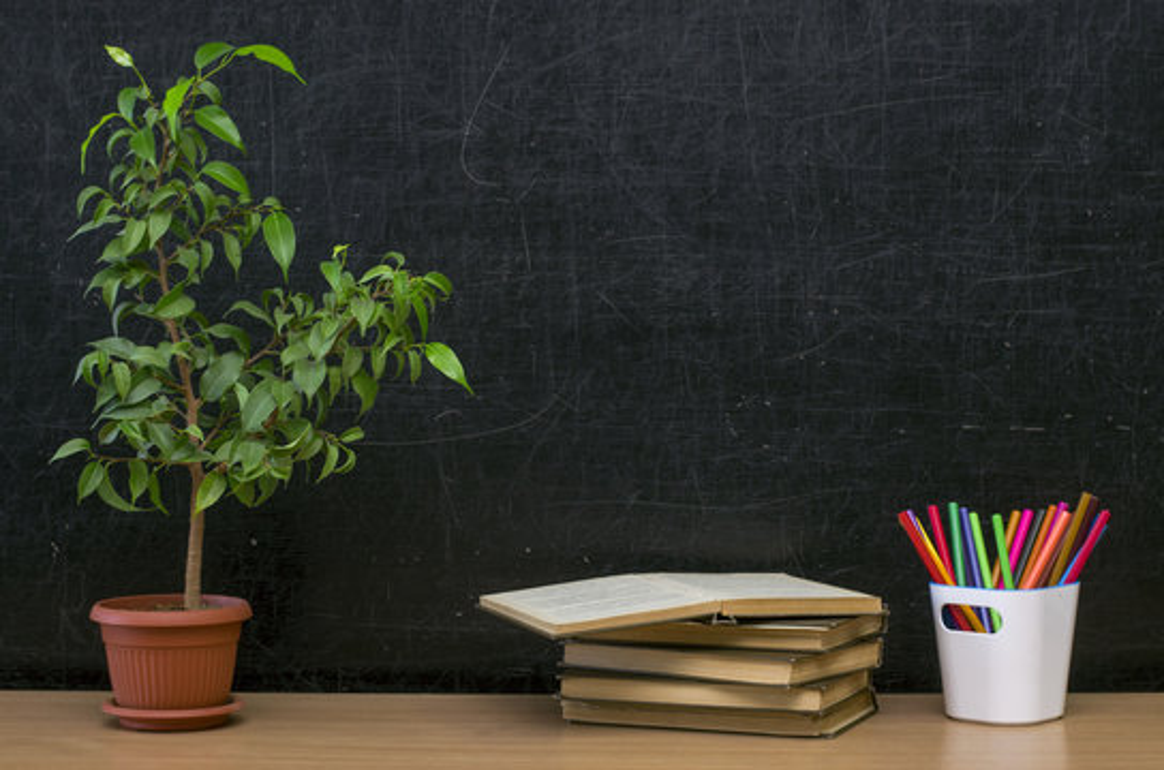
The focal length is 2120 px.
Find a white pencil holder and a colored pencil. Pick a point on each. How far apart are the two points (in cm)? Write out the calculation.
White pencil holder: at (1006, 655), depth ≈ 153.6 cm
Colored pencil: at (931, 565), depth ≈ 157.4 cm
Offset in the image plane ≈ 7.8 cm
Depth offset = 157.4 - 153.6 = 3.8 cm
Straight-line distance = sqrt(offset in the image plane^2 + depth offset^2) = sqrt(7.8^2 + 3.8^2) = 8.7 cm
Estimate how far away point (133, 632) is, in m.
1.500
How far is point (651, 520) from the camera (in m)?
1.684
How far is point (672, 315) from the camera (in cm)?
168.8
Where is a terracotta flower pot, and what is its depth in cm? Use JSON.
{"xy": [170, 659], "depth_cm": 150.4}
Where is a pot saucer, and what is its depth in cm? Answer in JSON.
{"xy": [172, 715], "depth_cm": 150.7}
